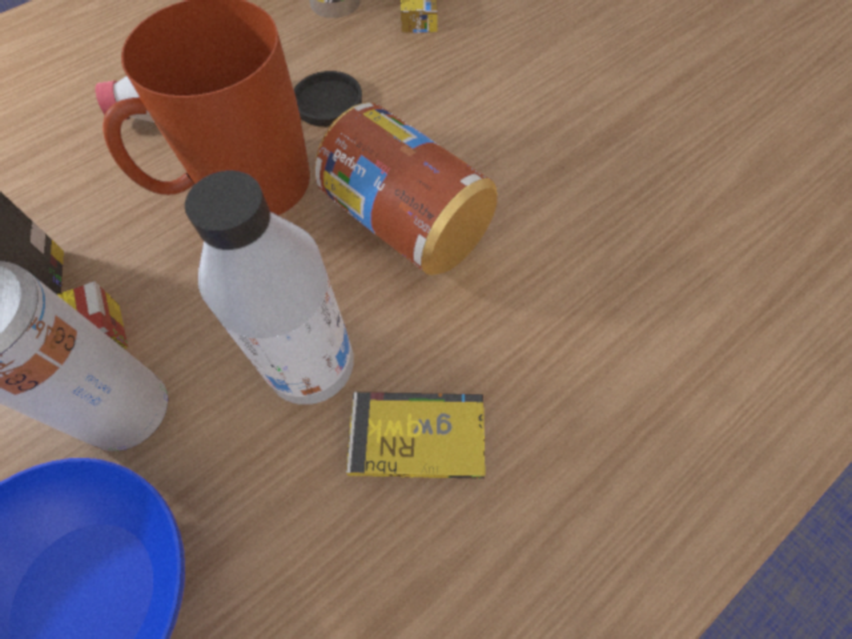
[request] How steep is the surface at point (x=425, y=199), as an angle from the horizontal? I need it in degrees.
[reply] 27
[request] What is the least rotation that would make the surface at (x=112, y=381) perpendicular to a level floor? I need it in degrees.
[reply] 0
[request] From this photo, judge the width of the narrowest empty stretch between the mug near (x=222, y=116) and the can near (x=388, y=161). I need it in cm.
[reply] 1.9
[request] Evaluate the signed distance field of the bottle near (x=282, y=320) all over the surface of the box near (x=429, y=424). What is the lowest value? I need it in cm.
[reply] 1.1
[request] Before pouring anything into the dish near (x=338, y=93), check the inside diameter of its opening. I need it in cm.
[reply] 5.4
